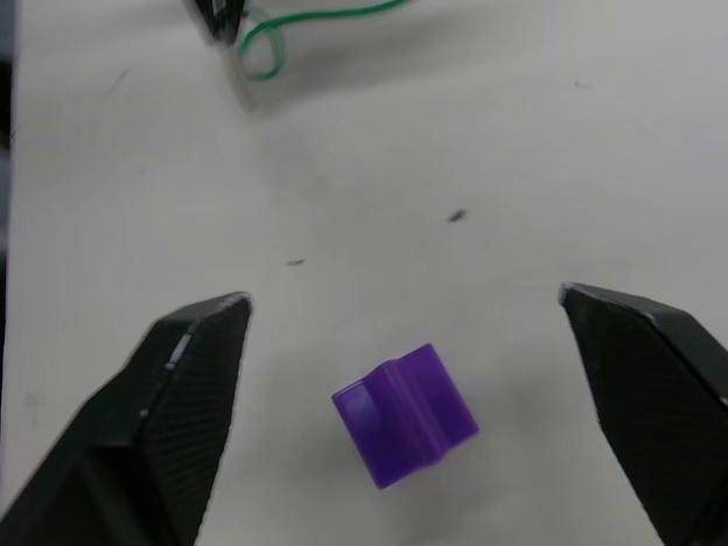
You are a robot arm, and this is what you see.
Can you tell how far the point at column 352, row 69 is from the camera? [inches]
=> From the lens, the point at column 352, row 69 is about 7.6 in away.
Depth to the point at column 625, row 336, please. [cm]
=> The point at column 625, row 336 sits 7.8 cm from the camera.
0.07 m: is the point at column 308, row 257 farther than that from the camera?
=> Yes
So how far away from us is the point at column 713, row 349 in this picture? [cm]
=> The depth of the point at column 713, row 349 is 6.6 cm.
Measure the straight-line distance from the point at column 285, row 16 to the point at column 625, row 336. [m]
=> distance from the point at column 285, row 16 to the point at column 625, row 336 is roughly 0.193 m
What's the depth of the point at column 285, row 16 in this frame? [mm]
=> The camera sees the point at column 285, row 16 at a depth of 201 mm.
